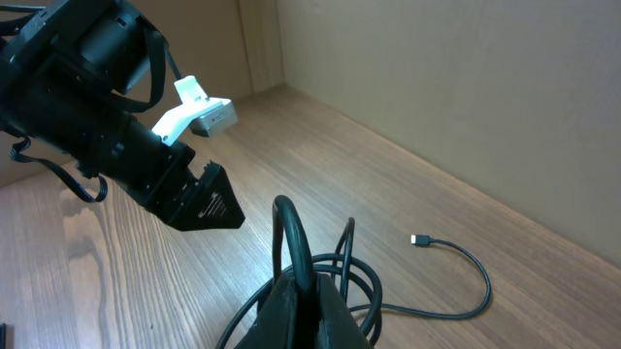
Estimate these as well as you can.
farther from lens, the point at column 577, row 324 or the point at column 468, row 108	the point at column 468, row 108
farther of the point at column 417, row 328 and the point at column 502, row 106	the point at column 502, row 106
the point at column 382, row 265 distance from lens	47.1 centimetres
the point at column 124, row 321 camera range	43.1 centimetres
the point at column 555, row 168 depth	45.8 centimetres
